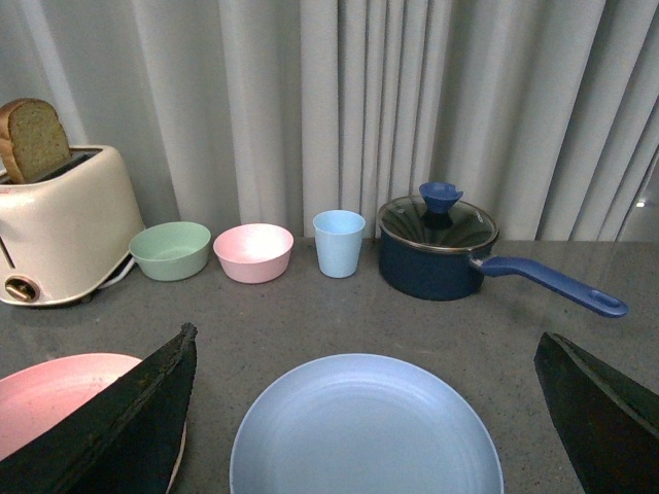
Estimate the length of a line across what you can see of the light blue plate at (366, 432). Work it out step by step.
Real span: about 21.4 cm
Opposite edges: (241, 423), (482, 423)
Span in the image = 482 - 241 = 241 px
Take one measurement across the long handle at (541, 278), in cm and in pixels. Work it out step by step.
Real span: about 16.0 cm
Opposite edges: (483, 259), (627, 308)
Span in the image = sqrt((627 - 483)^2 + (308 - 259)^2) = 152 px
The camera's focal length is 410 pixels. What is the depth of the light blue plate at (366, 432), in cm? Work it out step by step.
Distance from the camera = focal length * real span / span in the image = 410 * 21.4 / 241 = 36.4 cm
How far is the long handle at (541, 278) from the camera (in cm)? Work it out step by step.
Distance from the camera = focal length * real span / span in the image = 410 * 16.0 / 152 = 43.2 cm
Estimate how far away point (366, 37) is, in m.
0.540
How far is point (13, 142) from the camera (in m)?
0.487
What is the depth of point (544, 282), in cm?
45.2
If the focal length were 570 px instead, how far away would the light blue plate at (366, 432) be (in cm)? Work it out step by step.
Distance from the camera = focal length * real span / span in the image = 570 * 21.4 / 241 = 50.6 cm
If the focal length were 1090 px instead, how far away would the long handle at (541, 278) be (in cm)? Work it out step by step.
Distance from the camera = focal length * real span / span in the image = 1090 * 16.0 / 152 = 114.7 cm
